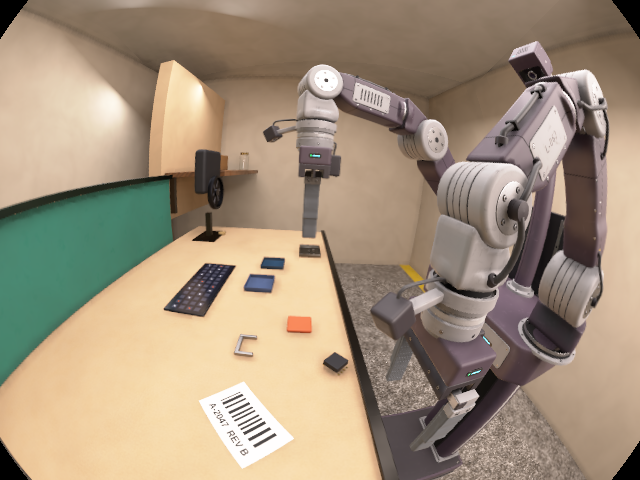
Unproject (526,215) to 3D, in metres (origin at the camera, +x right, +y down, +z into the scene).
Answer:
(0.142, -0.017, 0.110)

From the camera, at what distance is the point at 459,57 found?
134.8cm

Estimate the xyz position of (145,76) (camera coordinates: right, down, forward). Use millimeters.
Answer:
(-2034, -1906, 1597)

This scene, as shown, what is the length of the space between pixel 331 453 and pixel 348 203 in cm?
291.7

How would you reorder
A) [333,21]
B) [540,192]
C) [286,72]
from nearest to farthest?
[540,192] < [333,21] < [286,72]

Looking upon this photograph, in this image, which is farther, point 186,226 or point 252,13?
point 186,226

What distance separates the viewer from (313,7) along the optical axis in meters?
1.051

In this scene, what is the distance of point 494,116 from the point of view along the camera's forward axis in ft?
4.864

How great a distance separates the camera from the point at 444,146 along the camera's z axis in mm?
408

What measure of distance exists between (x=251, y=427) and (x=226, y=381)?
151 mm

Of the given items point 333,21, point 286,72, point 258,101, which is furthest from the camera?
point 258,101

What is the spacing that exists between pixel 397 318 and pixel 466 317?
69mm

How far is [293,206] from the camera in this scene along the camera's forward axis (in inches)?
118.95

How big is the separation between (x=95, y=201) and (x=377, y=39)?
2.339 meters

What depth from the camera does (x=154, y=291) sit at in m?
0.787

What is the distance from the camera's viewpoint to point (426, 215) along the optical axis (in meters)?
2.936

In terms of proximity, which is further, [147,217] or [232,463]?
[147,217]

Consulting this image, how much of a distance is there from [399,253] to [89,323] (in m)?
3.516

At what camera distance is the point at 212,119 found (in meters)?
2.256

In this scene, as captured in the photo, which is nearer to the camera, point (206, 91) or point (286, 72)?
point (206, 91)

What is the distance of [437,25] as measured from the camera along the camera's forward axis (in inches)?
39.60

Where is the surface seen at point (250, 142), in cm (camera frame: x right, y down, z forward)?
(-91.7, -128.6, 272.1)

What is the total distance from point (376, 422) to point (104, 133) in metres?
2.759
